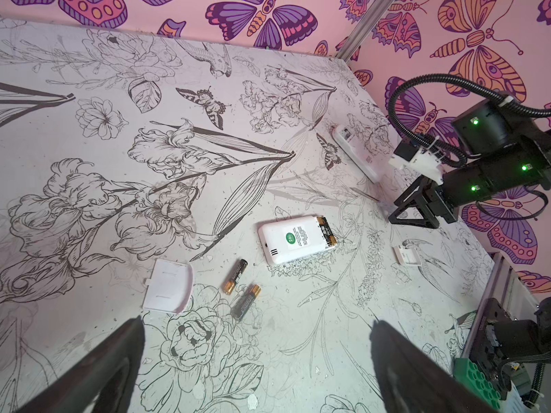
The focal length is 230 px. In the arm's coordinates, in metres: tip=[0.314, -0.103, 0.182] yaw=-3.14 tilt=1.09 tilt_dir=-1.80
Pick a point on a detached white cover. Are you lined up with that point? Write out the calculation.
Detached white cover: pixel (169, 286)
Where the gripper would land if lowered vertically: (180, 351)
Gap right in the image: about -0.021 m
Gap up in the image: about 0.056 m
Image right, in the arm's axes = (cos(yaw), sin(yaw)) = (cos(-3.14), sin(-3.14)) = (-1.000, -0.002)
Image up, in the arm's axes = (-sin(yaw), cos(yaw)) = (0.002, -1.000)
Move = gap right * image right + gap up * image up = -0.021 * (-1.000, -0.002) + 0.056 * (0.002, -1.000) = (0.021, -0.056) m
New position = tip + move = (0.314, -0.103) + (0.021, -0.056) = (0.335, -0.159) m
Length of the move = sqrt(0.021^2 + (-0.056)^2) = 0.060 m
Lined up (within 0.02 m)? 0.060 >= 0.02, so no
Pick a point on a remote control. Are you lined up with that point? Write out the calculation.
Remote control: pixel (290, 239)
Where the gripper would land if lowered vertically: (180, 351)
Gap right in the image: about 0.126 m
Gap up in the image: about 0.126 m
Image right, in the arm's axes = (cos(yaw), sin(yaw)) = (cos(-3.14), sin(-3.14)) = (-1.000, -0.002)
Image up, in the arm's axes = (-sin(yaw), cos(yaw)) = (0.002, -1.000)
Move = gap right * image right + gap up * image up = 0.126 * (-1.000, -0.002) + 0.126 * (0.002, -1.000) = (-0.126, -0.126) m
New position = tip + move = (0.314, -0.103) + (-0.126, -0.126) = (0.188, -0.229) m
Length of the move = sqrt((-0.126)^2 + (-0.126)^2) = 0.178 m
Lined up (within 0.02 m)? 0.178 >= 0.02, so no
